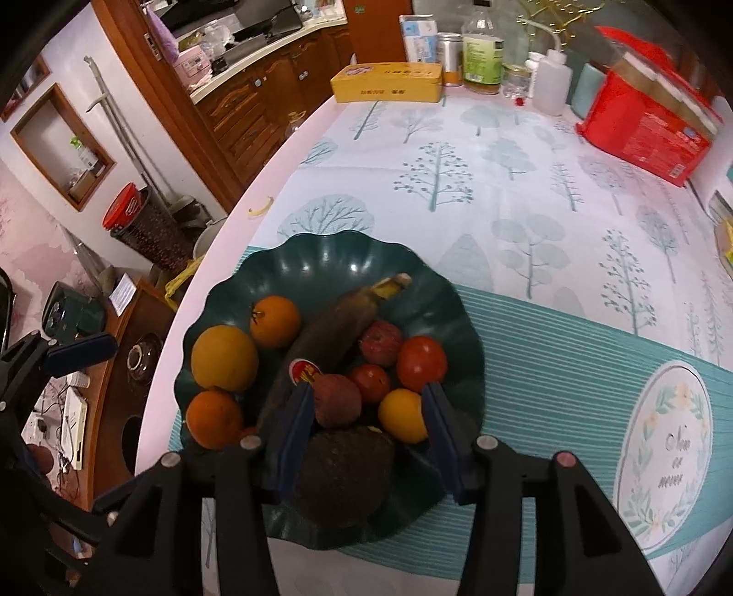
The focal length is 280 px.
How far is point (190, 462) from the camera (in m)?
0.065
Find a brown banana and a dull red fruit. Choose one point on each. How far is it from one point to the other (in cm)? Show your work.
Brown banana: pixel (330, 330), depth: about 17.4 cm
Dull red fruit: pixel (337, 400), depth: about 15.4 cm
Gap across the image: about 3.9 cm
Depth gap = 17.4 - 15.4 = 2.0 cm
Total distance = sqrt(gap across the image^2 + depth gap^2) = sqrt(3.9^2 + 2.0^2) = 4.4 cm
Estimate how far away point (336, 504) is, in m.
0.123
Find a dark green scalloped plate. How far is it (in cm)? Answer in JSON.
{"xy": [321, 257], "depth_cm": 22.6}
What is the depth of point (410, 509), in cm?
14.2
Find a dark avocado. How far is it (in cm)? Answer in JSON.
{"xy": [344, 468], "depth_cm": 13.2}
